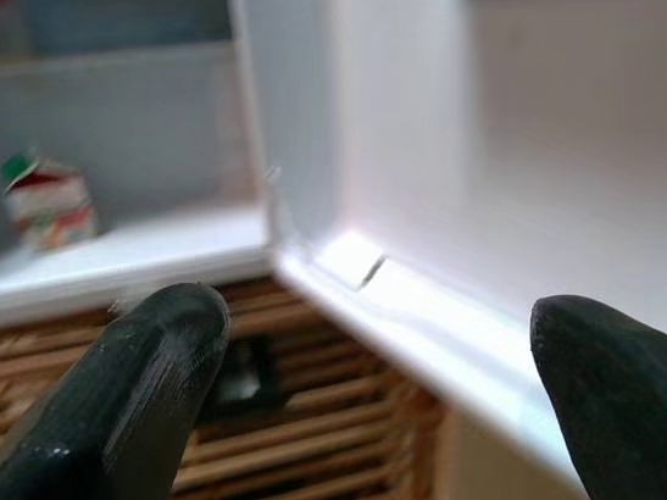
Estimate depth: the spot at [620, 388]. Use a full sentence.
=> From where the picture was taken, the spot at [620, 388] is about 7.1 centimeters away.
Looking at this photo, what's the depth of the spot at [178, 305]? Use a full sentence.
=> The spot at [178, 305] lies at roughly 8.3 centimeters from the camera.
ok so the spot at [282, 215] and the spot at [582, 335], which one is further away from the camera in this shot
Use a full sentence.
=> Checking the spot at [282, 215] against the spot at [582, 335], the farther from the camera turns out to be the spot at [282, 215].
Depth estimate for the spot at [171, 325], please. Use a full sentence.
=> The spot at [171, 325] lies at roughly 7.6 centimeters from the camera.
